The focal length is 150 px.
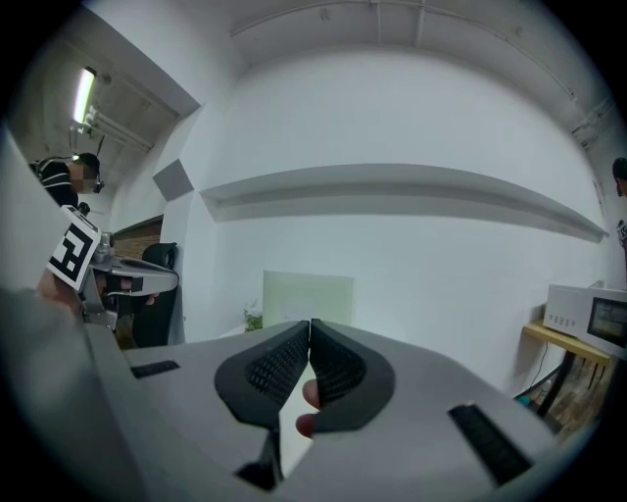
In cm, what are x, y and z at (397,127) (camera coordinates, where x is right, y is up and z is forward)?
(36.1, 52.4, 49.1)

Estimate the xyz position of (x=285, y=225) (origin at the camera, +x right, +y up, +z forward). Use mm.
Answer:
(-145, 110, 730)

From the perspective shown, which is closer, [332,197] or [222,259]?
[332,197]

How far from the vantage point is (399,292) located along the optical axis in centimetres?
57.4

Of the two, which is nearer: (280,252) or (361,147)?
(361,147)

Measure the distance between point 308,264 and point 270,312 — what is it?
0.341 metres

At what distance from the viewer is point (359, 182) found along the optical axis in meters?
0.662

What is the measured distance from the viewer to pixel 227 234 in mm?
817

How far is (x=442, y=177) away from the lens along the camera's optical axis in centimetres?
50.2

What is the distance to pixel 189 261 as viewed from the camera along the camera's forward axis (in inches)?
26.98

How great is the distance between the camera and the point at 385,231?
61.8cm

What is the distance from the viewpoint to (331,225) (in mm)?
677

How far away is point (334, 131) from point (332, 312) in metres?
0.700

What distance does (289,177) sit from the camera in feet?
2.109

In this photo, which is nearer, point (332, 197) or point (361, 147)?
point (361, 147)

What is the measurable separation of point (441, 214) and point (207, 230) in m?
1.291

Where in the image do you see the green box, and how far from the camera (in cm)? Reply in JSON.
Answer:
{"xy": [307, 296], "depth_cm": 32.4}

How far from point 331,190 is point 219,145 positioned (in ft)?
2.520
